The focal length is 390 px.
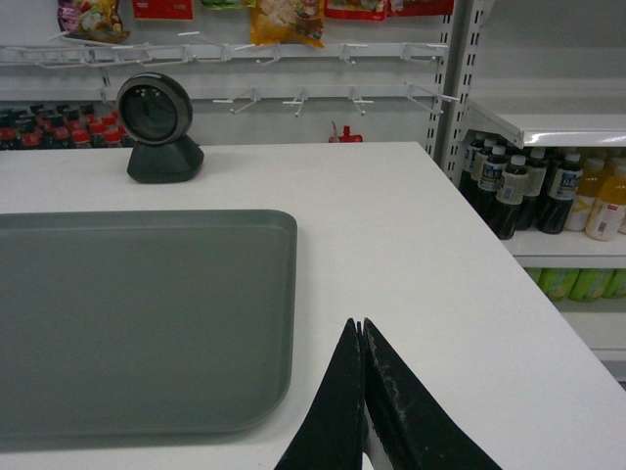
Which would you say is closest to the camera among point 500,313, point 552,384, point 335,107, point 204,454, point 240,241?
point 204,454

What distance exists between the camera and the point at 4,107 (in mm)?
1080

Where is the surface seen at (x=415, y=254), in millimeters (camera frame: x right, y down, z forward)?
(97, 13, 396)

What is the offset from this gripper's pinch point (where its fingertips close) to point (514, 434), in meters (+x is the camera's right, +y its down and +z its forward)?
(0.106, 0.091, 0.127)

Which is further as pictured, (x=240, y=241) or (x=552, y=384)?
(x=240, y=241)

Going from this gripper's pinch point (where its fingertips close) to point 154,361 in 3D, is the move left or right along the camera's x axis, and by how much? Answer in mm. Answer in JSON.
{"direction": "left", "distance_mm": 126}

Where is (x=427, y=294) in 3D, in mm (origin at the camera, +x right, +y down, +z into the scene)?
(95, 46, 342)

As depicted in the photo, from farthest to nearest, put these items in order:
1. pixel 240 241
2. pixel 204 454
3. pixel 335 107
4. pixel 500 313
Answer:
pixel 335 107 → pixel 240 241 → pixel 500 313 → pixel 204 454

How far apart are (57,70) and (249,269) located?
1041mm

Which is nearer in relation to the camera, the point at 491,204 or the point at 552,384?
the point at 552,384

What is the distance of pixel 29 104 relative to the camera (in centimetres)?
107.4

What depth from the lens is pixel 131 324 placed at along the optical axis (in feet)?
1.005

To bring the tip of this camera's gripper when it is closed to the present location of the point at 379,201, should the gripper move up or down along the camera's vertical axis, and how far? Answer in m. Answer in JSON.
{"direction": "up", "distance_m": 0.075}

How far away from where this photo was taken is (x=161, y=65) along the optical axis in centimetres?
102.2

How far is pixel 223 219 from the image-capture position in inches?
16.83

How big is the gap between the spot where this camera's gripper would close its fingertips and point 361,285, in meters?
0.252

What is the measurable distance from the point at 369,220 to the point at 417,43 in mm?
754

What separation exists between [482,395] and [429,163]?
429 millimetres

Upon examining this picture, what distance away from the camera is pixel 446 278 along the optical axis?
360mm

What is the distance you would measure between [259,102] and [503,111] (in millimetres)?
631

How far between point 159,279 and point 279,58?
834 mm

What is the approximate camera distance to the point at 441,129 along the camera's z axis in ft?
3.789

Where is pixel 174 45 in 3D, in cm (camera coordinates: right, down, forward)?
(-37.0, -50.0, 98.9)

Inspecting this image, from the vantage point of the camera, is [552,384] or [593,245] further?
[593,245]

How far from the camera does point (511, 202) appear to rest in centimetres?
94.3

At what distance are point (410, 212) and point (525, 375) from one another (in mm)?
246

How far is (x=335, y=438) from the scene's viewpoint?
0.064 m
